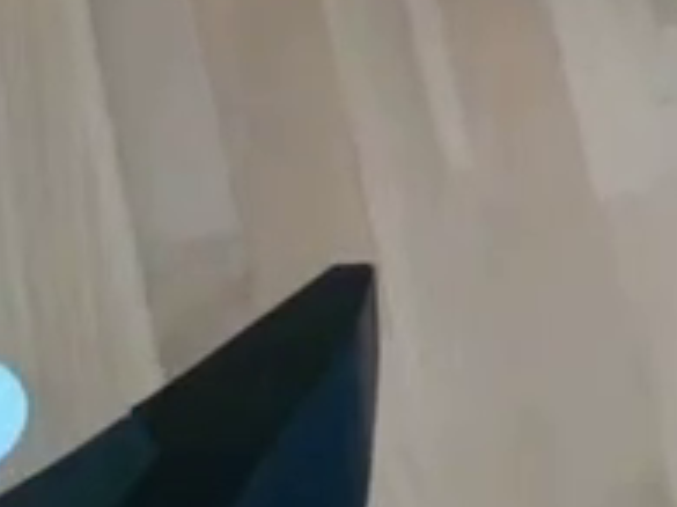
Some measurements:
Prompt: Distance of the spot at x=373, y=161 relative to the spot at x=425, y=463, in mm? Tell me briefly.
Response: A string stretched from the spot at x=425, y=463 to the spot at x=373, y=161 would measure 112 millimetres.

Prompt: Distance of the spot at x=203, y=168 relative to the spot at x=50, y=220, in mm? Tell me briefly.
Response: A string stretched from the spot at x=50, y=220 to the spot at x=203, y=168 would measure 70 millimetres.

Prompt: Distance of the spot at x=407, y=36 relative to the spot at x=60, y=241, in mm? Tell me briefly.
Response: A string stretched from the spot at x=60, y=241 to the spot at x=407, y=36 would measure 156 millimetres.

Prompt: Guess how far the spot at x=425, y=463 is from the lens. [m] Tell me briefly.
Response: The z-distance from the camera to the spot at x=425, y=463 is 0.42 metres.

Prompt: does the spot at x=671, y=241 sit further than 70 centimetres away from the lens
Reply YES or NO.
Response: NO.

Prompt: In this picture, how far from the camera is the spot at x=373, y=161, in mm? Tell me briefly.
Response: In camera coordinates, the spot at x=373, y=161 has a depth of 426 millimetres.

